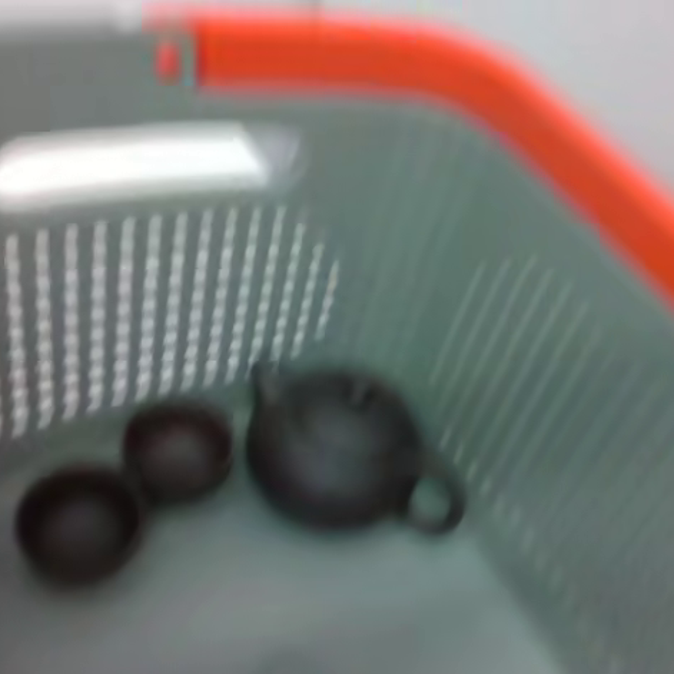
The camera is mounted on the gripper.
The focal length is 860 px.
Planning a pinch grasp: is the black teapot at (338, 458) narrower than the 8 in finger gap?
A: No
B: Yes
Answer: B
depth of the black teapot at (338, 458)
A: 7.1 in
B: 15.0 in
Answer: B
